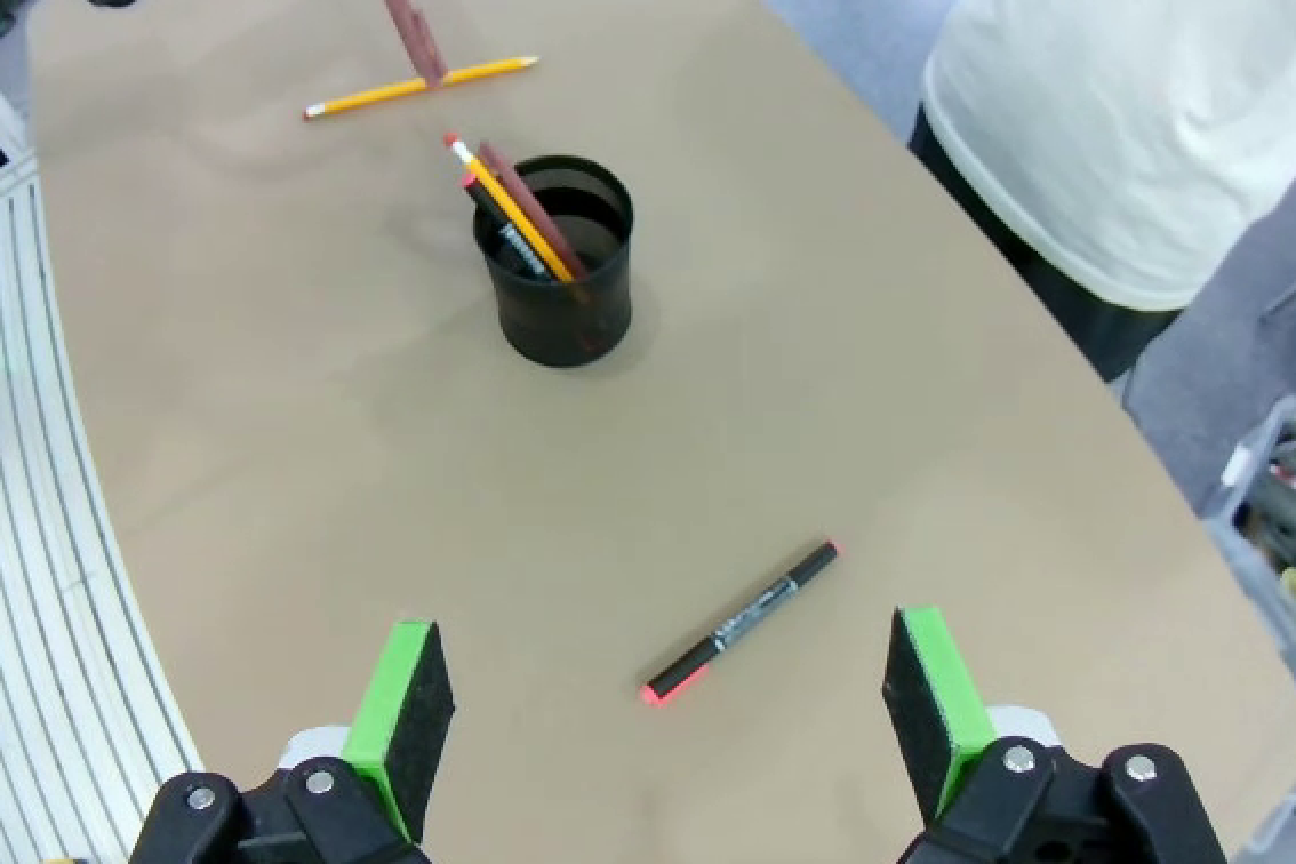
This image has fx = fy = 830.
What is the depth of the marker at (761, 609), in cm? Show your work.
Real size ≈ 13.2 cm
Opposite edges: (648, 700), (837, 549)
Apparent size = √((837 − 648)² + (700 − 549)²) = 242 px
Depth = focal length × real size / apparent size = 830 × 13.2 / 242 = 45.3 cm
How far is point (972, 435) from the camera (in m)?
0.48
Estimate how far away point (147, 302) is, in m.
0.50
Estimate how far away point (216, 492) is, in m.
0.45
